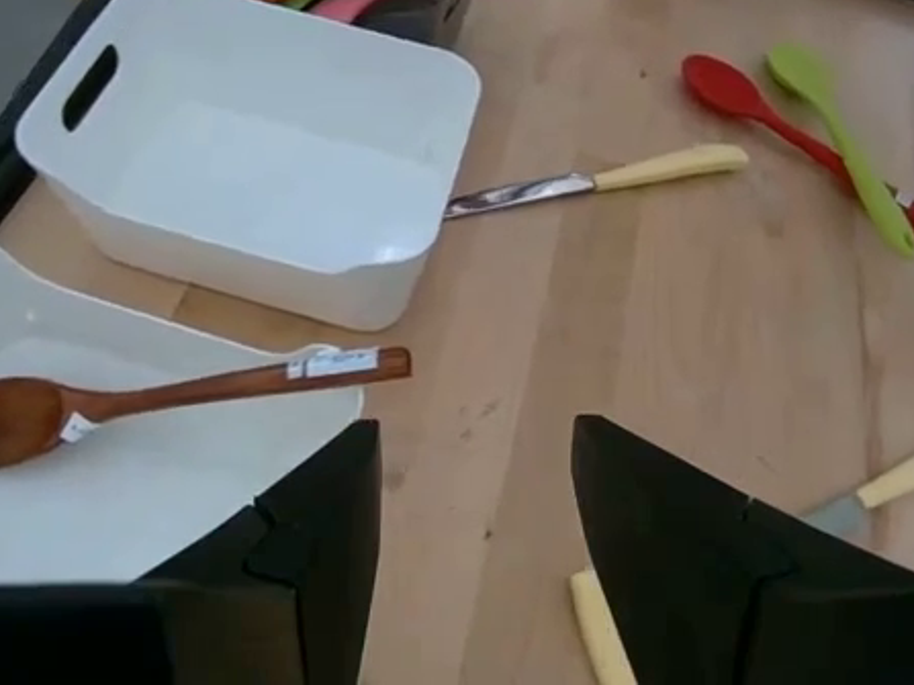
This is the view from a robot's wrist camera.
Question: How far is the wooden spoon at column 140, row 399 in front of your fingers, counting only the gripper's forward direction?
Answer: The forward offset of the wooden spoon at column 140, row 399 from the gripper's fingertips along the gripper's pointing direction is 0.151 metres.

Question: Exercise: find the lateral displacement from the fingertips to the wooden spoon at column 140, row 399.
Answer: In the left-right direction, the wooden spoon at column 140, row 399 is displaced from the claw by 0.123 metres to the left.

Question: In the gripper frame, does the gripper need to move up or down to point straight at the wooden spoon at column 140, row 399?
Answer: In the tool frame, the vertical direction toward the wooden spoon at column 140, row 399 is down.

